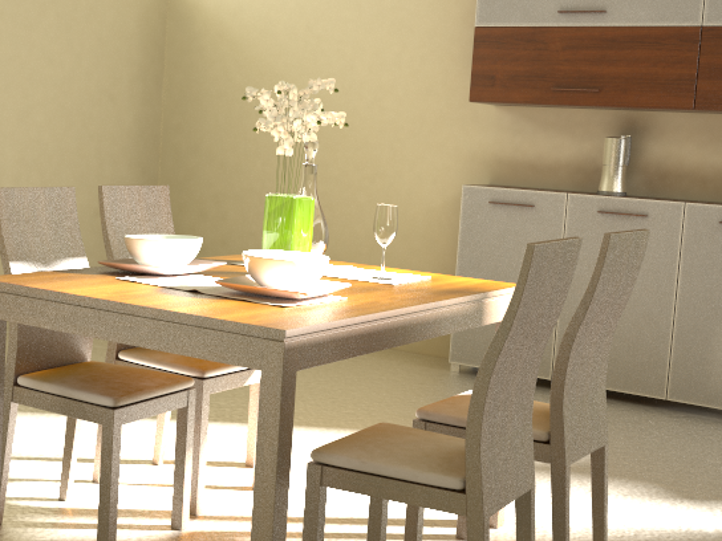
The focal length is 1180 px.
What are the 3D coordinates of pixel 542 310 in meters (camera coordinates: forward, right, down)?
(2.77, 0.42, 0.09)

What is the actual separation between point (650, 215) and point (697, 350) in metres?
0.69

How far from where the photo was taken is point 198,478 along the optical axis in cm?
371

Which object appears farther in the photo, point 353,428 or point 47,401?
point 353,428

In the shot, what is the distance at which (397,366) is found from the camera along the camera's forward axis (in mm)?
6499

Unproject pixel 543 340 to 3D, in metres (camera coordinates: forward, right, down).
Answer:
(2.90, 0.44, 0.17)

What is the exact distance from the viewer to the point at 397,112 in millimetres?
6896

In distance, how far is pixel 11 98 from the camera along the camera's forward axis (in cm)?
656

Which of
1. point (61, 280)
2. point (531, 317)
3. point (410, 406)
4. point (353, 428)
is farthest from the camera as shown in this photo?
point (410, 406)

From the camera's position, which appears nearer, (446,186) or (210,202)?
(446,186)

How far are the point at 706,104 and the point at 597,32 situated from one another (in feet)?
2.12

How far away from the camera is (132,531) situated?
3.53 m

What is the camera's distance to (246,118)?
742cm

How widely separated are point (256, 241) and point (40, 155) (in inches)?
57.8

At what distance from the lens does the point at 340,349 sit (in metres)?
2.83

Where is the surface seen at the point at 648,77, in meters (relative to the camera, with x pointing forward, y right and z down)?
(5.84, 1.38, -0.94)

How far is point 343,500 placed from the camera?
4014 millimetres

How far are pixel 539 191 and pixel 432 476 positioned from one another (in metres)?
3.62

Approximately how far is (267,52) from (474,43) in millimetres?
1582

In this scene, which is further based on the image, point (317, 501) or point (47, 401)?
point (47, 401)

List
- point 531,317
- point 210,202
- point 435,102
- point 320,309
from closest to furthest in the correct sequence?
point 531,317, point 320,309, point 435,102, point 210,202

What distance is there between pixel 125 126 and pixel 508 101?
8.50 ft

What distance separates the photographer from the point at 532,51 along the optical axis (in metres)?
6.12
